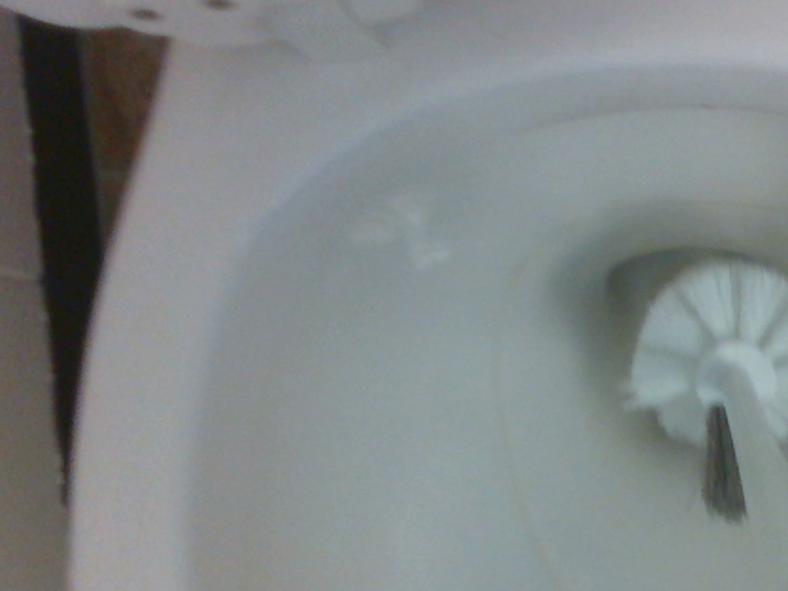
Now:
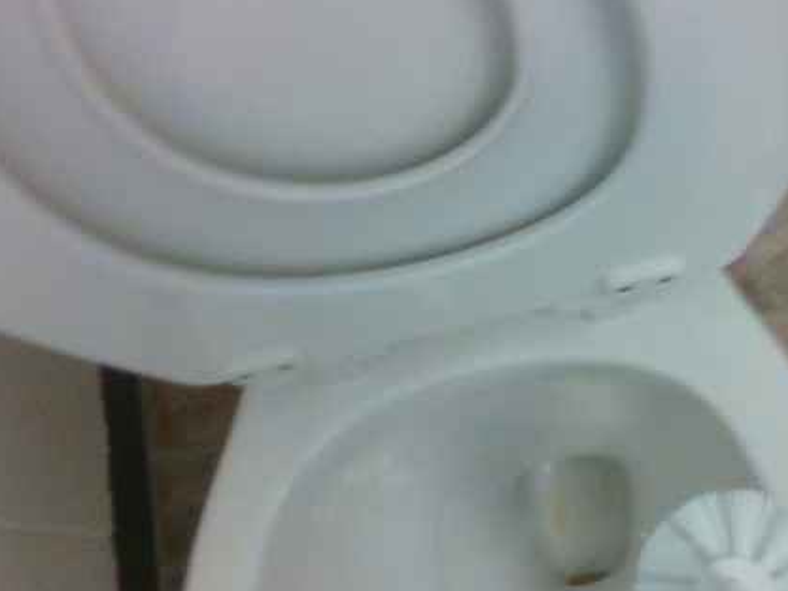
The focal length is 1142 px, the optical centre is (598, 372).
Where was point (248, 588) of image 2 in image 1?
[173, 403]
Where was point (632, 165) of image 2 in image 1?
out of view
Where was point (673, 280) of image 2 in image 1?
out of view
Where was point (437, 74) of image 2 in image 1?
out of view
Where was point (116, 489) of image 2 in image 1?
[53, 220]
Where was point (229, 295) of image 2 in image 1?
out of view
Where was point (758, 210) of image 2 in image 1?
out of view
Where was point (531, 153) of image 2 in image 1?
out of view
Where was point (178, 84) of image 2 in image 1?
out of view
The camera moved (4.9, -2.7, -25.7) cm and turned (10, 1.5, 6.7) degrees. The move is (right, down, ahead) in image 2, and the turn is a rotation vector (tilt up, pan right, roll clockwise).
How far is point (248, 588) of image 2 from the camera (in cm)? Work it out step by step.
In image 1: (173, 403)
Lens distortion: small
Corrected for the turn = (173, 403) rotated by (-10, -1.5, -6.7) degrees = (146, 660)
Parallax in x = 146 − 248 = -102 px
Pixels from centre = 146 − 598 = -452 px
Depth = (focal length × move right − pixels from centre × move ahead) ÷ parallax = (1142 × 4.9 − (-452) × (-25.7)) ÷ (-102) = (5595.8 − 11616.4) ÷ (-102) = -6020.6 ÷ (-102) = 59.0 cm
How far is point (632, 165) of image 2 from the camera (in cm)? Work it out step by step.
In image 1: out of view, so can't triangulate
Estimated depth ≈ 44.0 cm
